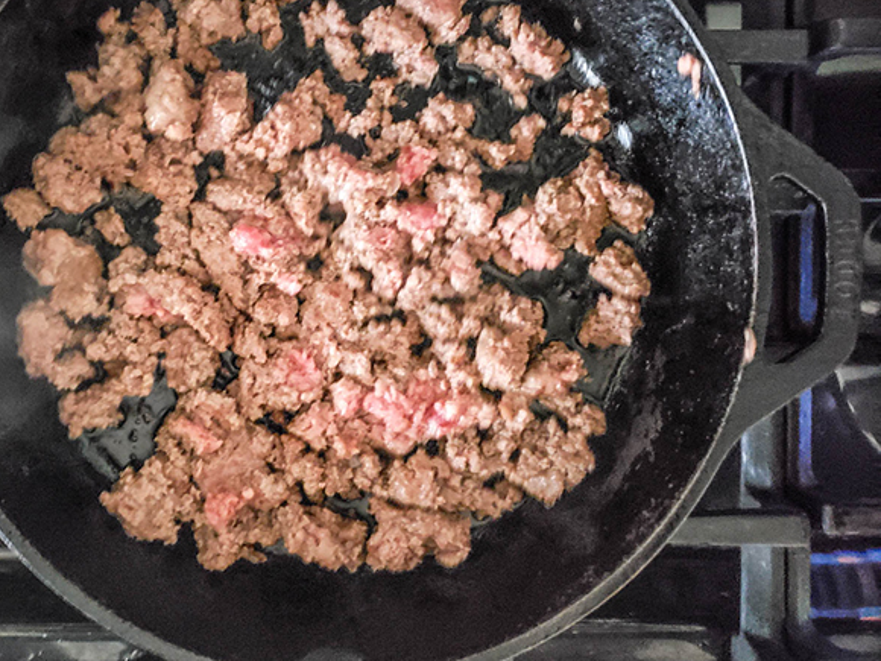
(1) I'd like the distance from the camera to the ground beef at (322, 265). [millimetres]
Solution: 445 mm.
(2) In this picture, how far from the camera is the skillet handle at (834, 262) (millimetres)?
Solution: 380 mm.
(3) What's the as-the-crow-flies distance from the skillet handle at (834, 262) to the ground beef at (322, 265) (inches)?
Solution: 7.0 in.
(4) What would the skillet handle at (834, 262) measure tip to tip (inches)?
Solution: 3.2 in.
